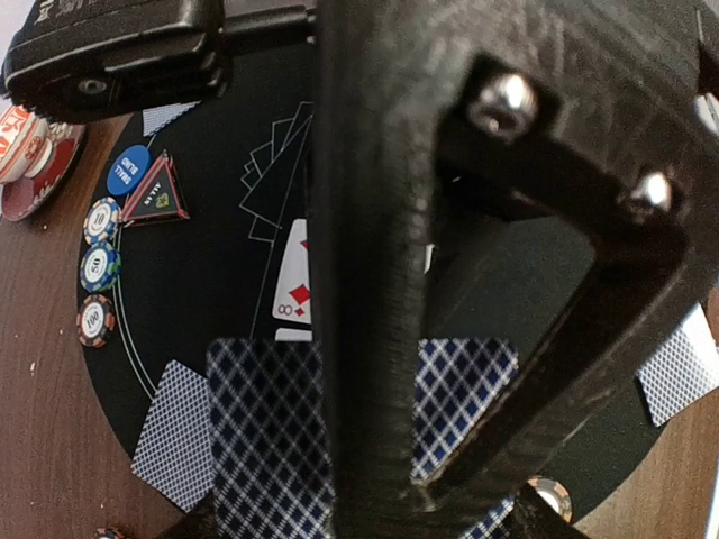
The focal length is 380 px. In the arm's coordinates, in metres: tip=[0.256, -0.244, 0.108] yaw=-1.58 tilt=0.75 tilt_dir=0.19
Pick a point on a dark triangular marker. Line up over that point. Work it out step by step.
Dark triangular marker: at (155, 202)
Going straight down, the gripper lands at: (373, 476)
Gap right in the image ≈ -0.178 m
Gap up in the image ≈ 0.150 m
Image right, in the arm's axes = (cos(yaw), sin(yaw)) = (cos(-1.58), sin(-1.58)) = (-0.009, -1.000)
Image up, in the arm's axes = (-sin(yaw), cos(yaw)) = (1.000, -0.009)
Move = gap right × image right + gap up × image up = -0.178 × (-0.009, -1.000) + 0.150 × (1.000, -0.009) = (0.152, 0.177) m
New position = tip + move = (0.256, -0.244) + (0.152, 0.177) = (0.408, -0.067) m
Distance to move = √(0.152² + 0.177²) = 0.233 m
Lined up already (within 0.02 m)? 0.233 ≥ 0.02, so no
